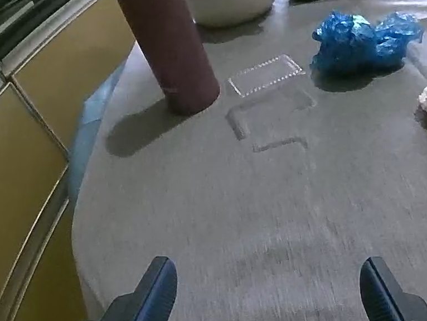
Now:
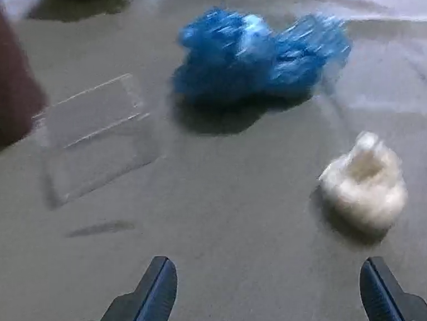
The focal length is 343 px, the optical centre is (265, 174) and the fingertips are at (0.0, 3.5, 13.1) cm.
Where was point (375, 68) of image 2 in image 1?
out of view
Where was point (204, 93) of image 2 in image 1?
[334, 64]
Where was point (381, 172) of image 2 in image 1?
out of view
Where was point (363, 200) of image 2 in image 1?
out of view
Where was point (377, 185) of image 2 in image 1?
out of view
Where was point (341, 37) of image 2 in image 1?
[415, 24]
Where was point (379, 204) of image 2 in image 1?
out of view
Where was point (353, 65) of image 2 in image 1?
out of view
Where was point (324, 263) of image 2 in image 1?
out of view
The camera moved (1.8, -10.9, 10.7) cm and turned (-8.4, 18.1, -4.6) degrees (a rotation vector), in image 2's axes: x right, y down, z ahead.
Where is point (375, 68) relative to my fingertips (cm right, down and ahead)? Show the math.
Same point in image 1: out of view, so can't triangulate
Estimated depth ≈ 28.6 cm
Right of the camera ≈ 9.9 cm
Down from the camera ≈ -9.4 cm
Offset = (right, down, depth) - fingertips = (9.9, -9.4, 28.6) - (0.0, 3.5, 13.1) = (9.9, -12.9, 15.5) cm
Is that point where the fingertips would close? no
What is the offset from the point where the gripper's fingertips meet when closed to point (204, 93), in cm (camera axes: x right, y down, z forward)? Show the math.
Same point in image 1: (334, 64)
Lens distortion: too large to triangulate
Estimated depth ≈ 21.9 cm
Right of the camera ≈ -4.0 cm
Down from the camera ≈ -5.3 cm
Offset = (right, down, depth) - fingertips = (-4.0, -5.3, 21.9) - (0.0, 3.5, 13.1) = (-4.0, -8.8, 8.8) cm
Is that point where the fingertips would close? no
